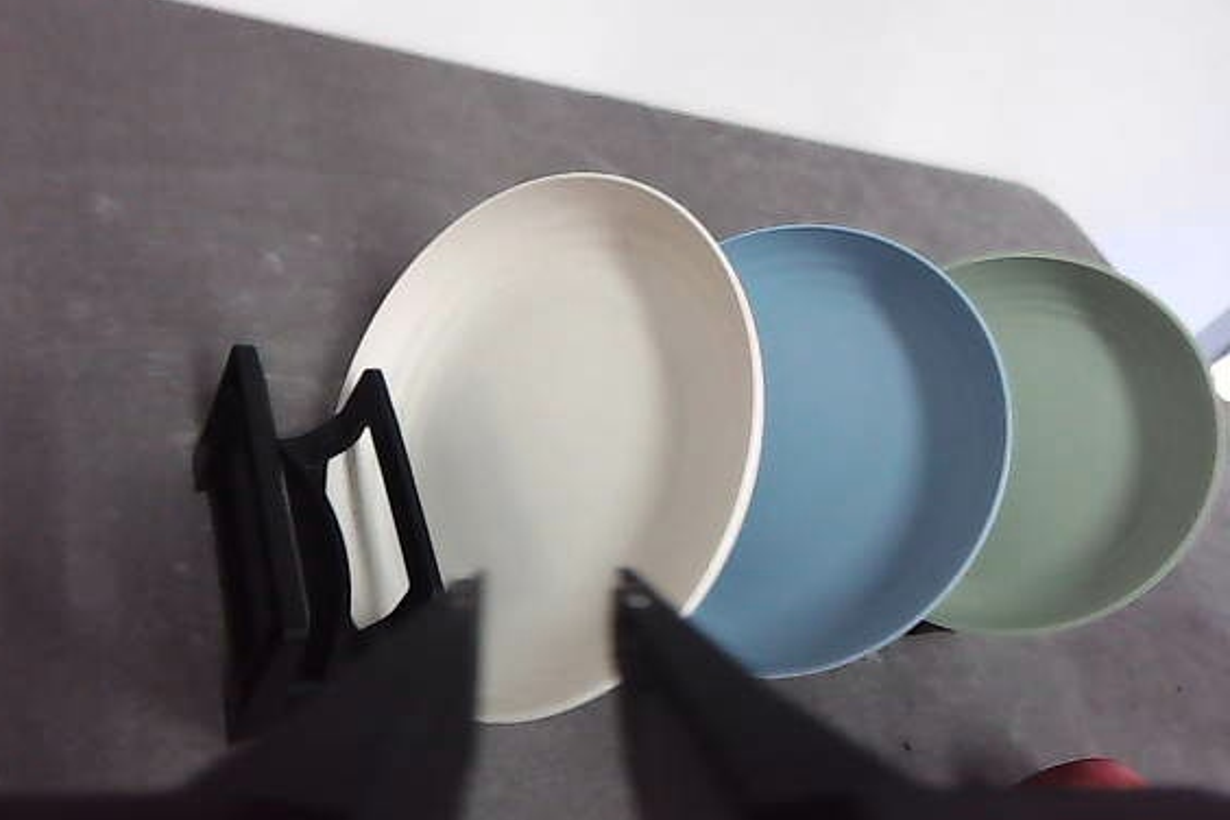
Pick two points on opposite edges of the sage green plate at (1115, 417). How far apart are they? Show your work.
Actual size ≈ 18.2 cm
Edge pixels: (1069, 625), (1090, 264)
Size in pixels = sqrt((1090 - 1069)^2 + (625 - 264)^2) = 362 px
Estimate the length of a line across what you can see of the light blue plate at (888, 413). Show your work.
Actual size ≈ 18.0 cm
Edge pixels: (843, 661), (875, 237)
Size in pixels = sqrt((875 - 843)^2 + (661 - 237)^2) = 425 px
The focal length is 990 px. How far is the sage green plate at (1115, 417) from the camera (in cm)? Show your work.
Distance from the camera = focal length * actual size / size in pixels = 990 * 18.2 / 362 = 49.8 cm
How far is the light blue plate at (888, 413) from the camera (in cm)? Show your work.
Distance from the camera = focal length * actual size / size in pixels = 990 * 18.0 / 425 = 41.9 cm
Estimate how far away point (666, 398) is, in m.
0.352
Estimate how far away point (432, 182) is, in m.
0.622
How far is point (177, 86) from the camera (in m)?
0.573
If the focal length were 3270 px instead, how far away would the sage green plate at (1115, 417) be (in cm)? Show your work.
Distance from the camera = focal length * actual size / size in pixels = 3270 * 18.2 / 362 = 164.4 cm
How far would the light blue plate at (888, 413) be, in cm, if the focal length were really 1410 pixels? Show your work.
Distance from the camera = focal length * actual size / size in pixels = 1410 * 18.0 / 425 = 59.7 cm
